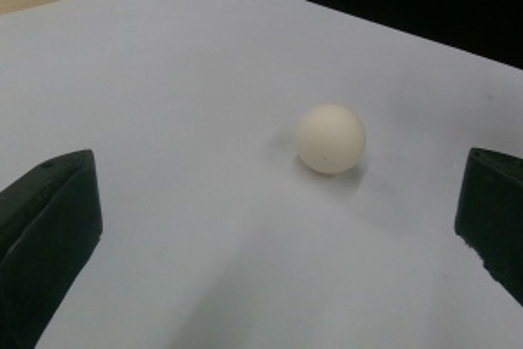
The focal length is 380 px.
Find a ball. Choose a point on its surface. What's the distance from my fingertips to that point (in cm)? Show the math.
Where the fingertips would meet: at (271, 164), depth ~ 11.4 cm
Ball: at (330, 138), depth ~ 20.6 cm
Forward = object depth - fingertip depth = 20.6 - 11.4 = 9.2 cm
Right of the fingertips ~ 4.0 cm
Down from the fingertips ~ -0.8 cm
Straight-line distance = sqrt(forward**2 + right**2 + down**2) = sqrt(9.2**2 + 4.0**2 + (-0.8)**2) = 10.1 cm
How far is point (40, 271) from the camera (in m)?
0.066
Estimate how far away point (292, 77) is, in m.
0.314
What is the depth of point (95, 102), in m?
0.257
